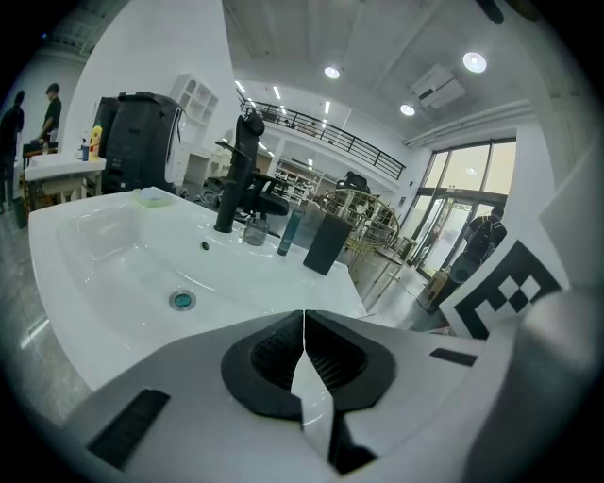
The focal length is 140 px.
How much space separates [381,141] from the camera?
4.29m

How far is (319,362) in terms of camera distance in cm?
7.9

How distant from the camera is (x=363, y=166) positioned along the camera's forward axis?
4.83m

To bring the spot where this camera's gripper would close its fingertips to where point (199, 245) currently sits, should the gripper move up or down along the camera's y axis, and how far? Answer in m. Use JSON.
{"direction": "up", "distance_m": 0.042}

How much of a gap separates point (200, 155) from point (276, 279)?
3119 mm

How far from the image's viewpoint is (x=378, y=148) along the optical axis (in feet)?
14.64

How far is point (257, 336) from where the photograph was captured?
0.209ft

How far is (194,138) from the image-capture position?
78.15 inches

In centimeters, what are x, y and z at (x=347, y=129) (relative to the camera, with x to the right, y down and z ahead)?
(167.8, -416.6, 439.2)

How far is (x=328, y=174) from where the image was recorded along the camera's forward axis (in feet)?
17.01

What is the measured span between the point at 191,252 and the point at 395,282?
256.4 cm

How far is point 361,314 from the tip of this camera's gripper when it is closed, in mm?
184

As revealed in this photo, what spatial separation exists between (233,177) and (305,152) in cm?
563.9

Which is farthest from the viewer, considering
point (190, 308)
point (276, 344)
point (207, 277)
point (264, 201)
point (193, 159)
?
point (193, 159)

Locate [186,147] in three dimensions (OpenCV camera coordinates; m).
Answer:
(-1.890, -1.513, 1.665)

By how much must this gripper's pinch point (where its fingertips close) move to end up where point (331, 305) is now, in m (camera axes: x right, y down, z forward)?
(0.043, 0.062, 0.127)

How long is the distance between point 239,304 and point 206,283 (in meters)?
0.09

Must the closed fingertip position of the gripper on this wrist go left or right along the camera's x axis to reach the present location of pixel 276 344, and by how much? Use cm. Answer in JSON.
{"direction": "left", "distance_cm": 2.3}

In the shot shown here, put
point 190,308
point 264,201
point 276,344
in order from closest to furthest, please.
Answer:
point 276,344 < point 190,308 < point 264,201

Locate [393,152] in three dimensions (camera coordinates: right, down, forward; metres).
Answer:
(3.460, -3.400, 4.396)

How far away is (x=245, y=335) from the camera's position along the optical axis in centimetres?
6.4

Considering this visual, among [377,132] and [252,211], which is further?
[377,132]

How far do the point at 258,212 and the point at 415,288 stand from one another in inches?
112.40

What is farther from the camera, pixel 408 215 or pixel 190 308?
pixel 408 215

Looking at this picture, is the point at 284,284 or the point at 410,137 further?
the point at 410,137

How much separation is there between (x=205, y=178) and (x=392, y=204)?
621.9 cm

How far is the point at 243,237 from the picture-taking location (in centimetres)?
31.6
